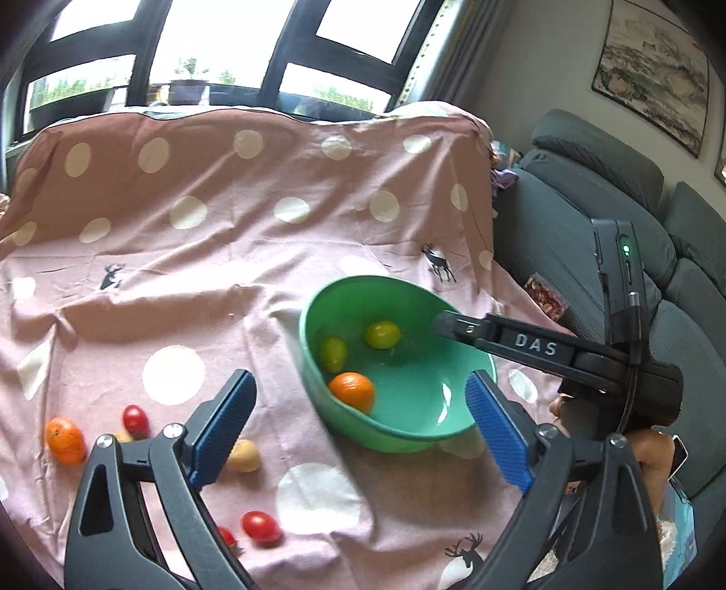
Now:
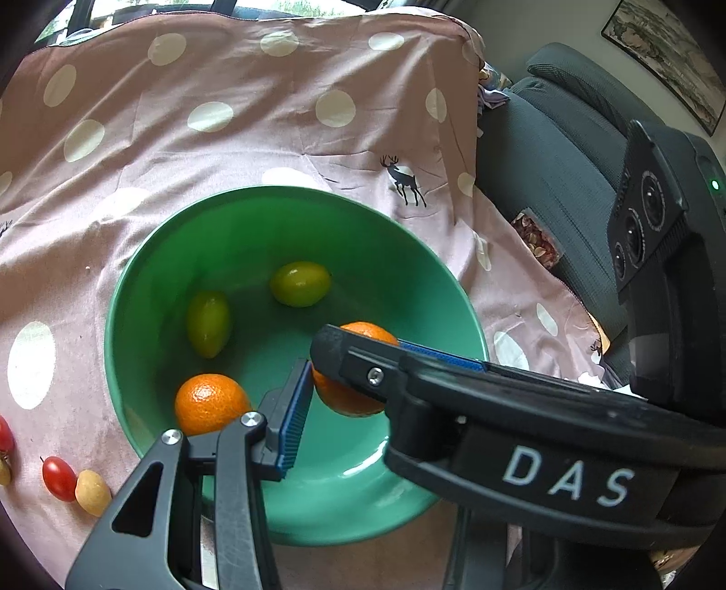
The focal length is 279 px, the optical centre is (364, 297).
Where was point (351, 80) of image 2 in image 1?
[394, 182]
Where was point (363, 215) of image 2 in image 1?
[416, 291]
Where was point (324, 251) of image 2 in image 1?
[395, 315]
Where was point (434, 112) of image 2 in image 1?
[458, 204]
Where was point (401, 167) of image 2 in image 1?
[435, 252]
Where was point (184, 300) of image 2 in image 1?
[315, 340]
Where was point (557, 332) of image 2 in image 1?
hidden
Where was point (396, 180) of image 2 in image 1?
[432, 263]
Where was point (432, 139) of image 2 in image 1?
[457, 226]
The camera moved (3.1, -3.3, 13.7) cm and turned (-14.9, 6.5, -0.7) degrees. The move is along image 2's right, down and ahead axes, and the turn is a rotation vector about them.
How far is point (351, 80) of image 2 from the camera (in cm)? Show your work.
Match in image 1: (394, 182)
Lens distortion: too large to triangulate
Depth by eye ≈ 36.8 cm
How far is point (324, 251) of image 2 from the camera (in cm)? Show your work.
Match in image 1: (395, 315)
Lens distortion: small
With the camera's turn undone = (395, 315) rotated by (14.9, -6.5, 0.7) degrees = (364, 242)
Parallax in x = 364 - 324 = 40 px
Pixels from centre = 364 - 364 = 0 px
Depth = (focal length * move right - pixels from centre * move ahead) / parallax = (279 * 3.1 - 0 * 13.7) / 40 = (864.9 - 0) / 40 = 864.9 / 40 = 21.6 cm
